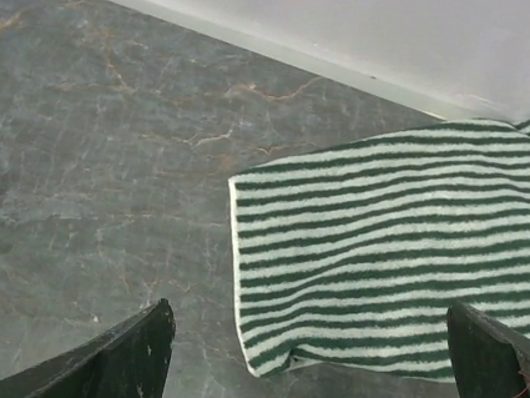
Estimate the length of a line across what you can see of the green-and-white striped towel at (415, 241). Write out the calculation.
Real size ≈ 24.5 cm
Endpoints: (402, 133), (432, 378)
Apparent size = √((432 - 402)² + (378 - 133)²) = 247 px
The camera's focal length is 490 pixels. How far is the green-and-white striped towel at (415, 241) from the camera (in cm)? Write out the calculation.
Depth = focal length · real size / apparent size = 490 · 24.5 / 247 = 48.6 cm
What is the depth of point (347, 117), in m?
0.525
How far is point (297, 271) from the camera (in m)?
0.456
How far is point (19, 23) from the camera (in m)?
0.537
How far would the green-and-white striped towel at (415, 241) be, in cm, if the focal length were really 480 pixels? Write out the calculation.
Depth = focal length · real size / apparent size = 480 · 24.5 / 247 = 47.6 cm
